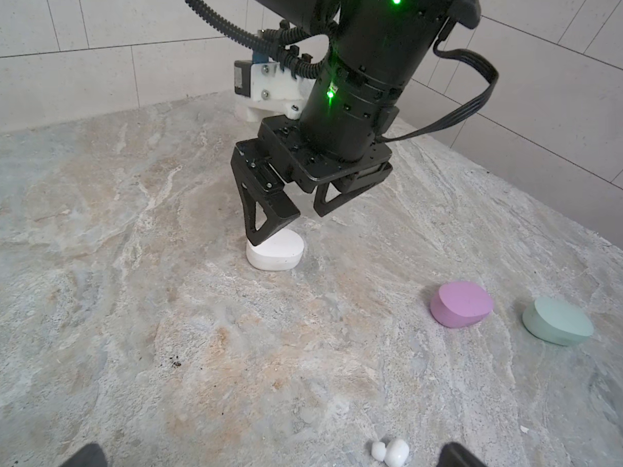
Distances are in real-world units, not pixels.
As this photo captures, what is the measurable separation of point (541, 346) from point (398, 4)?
0.344 meters

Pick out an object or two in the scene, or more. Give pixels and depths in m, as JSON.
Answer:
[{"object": "lilac case", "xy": [461, 303], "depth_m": 0.357}, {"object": "mint case", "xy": [557, 321], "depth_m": 0.375}, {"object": "white case", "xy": [275, 250], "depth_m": 0.347}]

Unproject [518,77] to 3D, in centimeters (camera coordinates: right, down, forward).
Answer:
(33.3, -23.5, 63.2)

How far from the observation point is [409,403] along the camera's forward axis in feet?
0.959

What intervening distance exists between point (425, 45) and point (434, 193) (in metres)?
0.347

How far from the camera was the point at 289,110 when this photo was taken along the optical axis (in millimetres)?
281

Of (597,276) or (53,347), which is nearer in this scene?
(53,347)

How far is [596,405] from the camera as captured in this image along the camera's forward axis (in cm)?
34.4

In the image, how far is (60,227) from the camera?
1.069ft

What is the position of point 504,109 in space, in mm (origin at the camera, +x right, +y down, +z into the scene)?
(328, -195, 659)

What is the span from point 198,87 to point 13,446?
0.566 metres

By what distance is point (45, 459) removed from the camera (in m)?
0.195

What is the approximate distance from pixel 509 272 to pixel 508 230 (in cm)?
8.8

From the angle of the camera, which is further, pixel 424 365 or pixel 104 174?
pixel 104 174

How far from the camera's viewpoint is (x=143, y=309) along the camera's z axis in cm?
28.7

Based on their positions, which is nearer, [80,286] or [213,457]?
[213,457]

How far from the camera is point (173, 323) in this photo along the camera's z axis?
0.937 ft

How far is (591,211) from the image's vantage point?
0.621 meters
